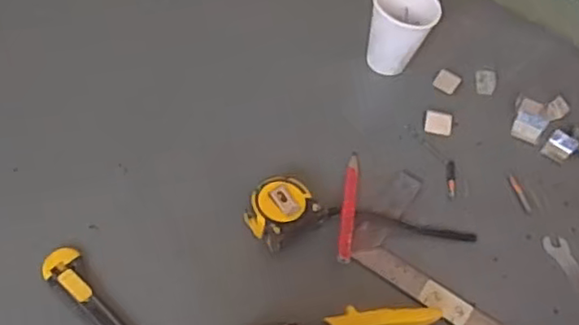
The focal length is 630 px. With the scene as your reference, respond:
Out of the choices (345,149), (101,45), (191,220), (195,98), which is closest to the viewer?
(191,220)

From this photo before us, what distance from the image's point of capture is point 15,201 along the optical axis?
1.977 feet

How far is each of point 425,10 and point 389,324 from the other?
0.379 meters

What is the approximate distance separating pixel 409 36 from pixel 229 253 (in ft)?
1.126

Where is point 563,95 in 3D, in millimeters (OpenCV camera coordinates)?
(328, -80, 794)

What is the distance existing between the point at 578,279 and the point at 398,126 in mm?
246

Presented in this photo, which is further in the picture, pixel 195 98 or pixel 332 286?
pixel 195 98

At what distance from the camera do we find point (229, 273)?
589mm

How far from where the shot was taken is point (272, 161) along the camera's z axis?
2.215ft

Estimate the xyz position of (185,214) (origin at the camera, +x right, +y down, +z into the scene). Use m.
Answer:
(-0.106, 0.053, 0.625)

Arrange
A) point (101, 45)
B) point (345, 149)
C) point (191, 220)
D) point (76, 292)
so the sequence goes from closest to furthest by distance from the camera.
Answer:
point (76, 292) < point (191, 220) < point (345, 149) < point (101, 45)

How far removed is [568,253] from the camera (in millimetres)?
673

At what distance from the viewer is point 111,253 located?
23.06 inches

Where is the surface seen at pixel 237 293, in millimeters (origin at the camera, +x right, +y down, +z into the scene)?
(-48, 122, 576)

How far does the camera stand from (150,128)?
720 millimetres

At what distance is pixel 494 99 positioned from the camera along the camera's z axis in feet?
2.583

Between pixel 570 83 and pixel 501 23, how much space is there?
117 millimetres

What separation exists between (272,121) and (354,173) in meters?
0.113

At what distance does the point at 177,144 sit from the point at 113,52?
30.7 centimetres

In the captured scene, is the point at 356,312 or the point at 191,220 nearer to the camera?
the point at 356,312

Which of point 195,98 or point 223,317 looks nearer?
point 223,317

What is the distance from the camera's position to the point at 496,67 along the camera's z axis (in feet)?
2.657

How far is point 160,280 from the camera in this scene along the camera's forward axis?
0.576 meters
